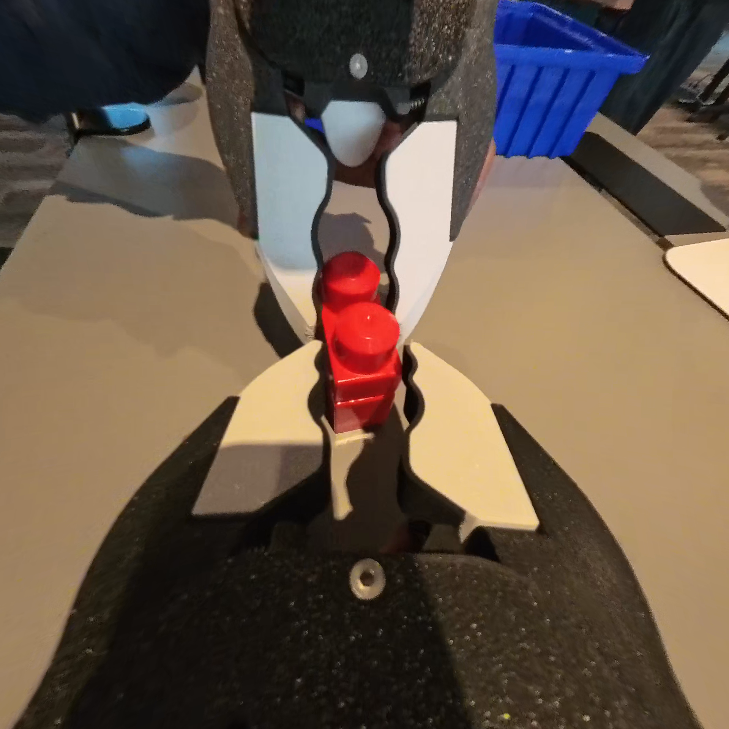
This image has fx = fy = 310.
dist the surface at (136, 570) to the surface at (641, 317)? approx. 0.348 metres
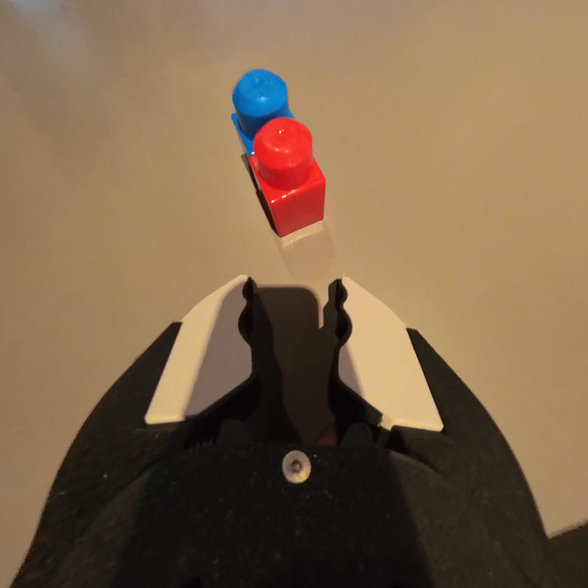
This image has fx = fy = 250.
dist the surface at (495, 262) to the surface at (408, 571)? approx. 0.159 metres
